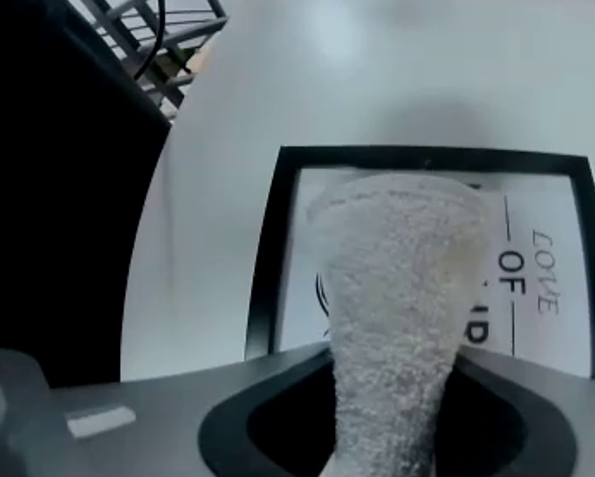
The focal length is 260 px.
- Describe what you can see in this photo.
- A gripper is holding a fuzzy, pale grey piece of material over a pale surface. Behind it is a black-framed sign or print with dark lettering on a white background. A dark shape fills the left side, and some metal bars show in the top left corner.
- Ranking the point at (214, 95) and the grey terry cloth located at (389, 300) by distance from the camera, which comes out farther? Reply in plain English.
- Between the point at (214, 95) and the grey terry cloth located at (389, 300), the greater distance from the camera belongs to the point at (214, 95).
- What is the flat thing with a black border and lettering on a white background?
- It is a framed print or sign.
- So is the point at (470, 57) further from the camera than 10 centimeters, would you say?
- Yes.
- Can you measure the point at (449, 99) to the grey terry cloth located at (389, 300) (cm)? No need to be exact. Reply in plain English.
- The distance from the point at (449, 99) to the grey terry cloth located at (389, 300) is 16 centimeters.
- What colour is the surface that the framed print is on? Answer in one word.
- White
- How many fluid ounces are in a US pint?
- 16 US fluid ounces
